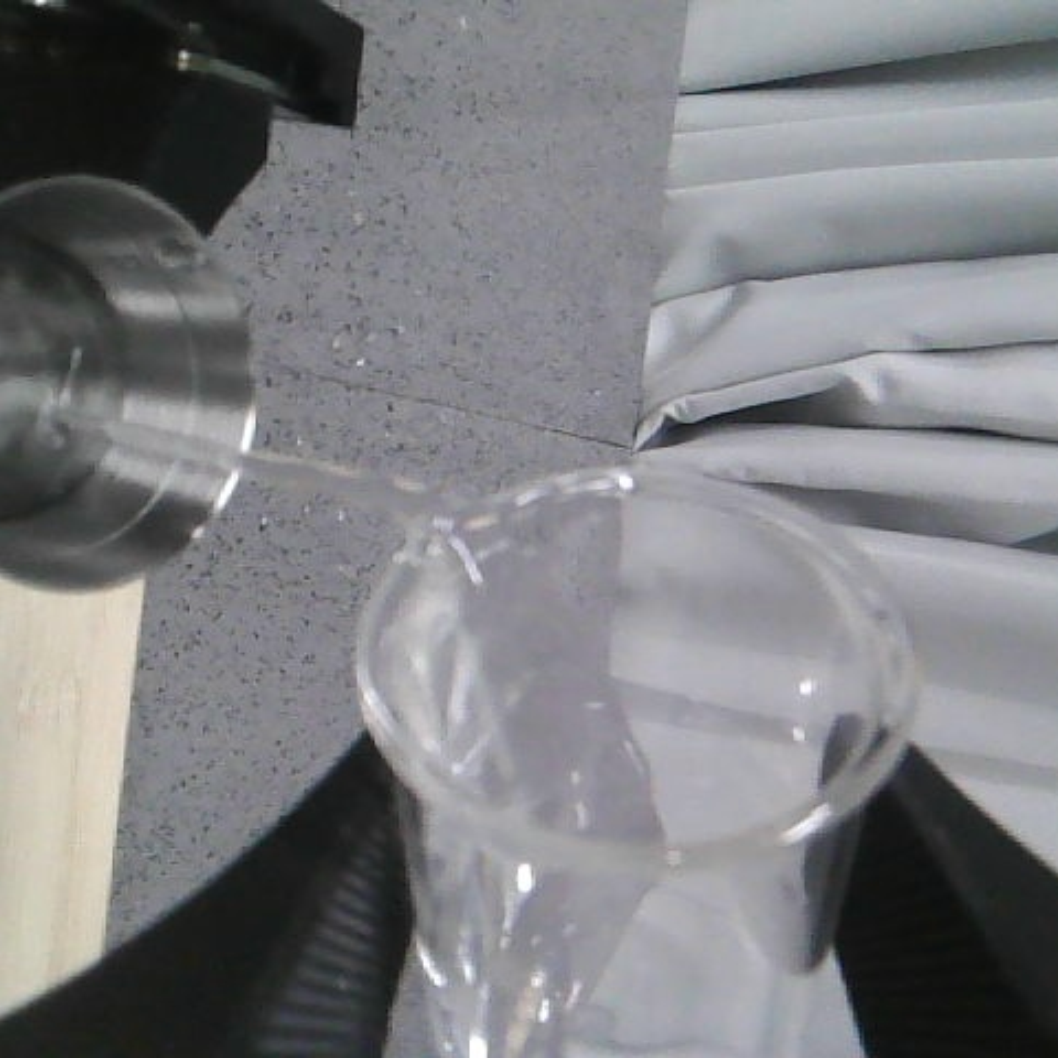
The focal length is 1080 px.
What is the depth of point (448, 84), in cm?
43.0
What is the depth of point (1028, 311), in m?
0.50
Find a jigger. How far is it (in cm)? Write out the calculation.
Location: (73, 373)
Opposite edges: (91, 177), (91, 589)
Size in pixels = 589 - 177 = 412 px
Real size ≈ 4.5 cm
Depth = focal length · real size / size in pixels = 1080 · 4.5 / 412 = 11.8 cm
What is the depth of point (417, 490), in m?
0.43
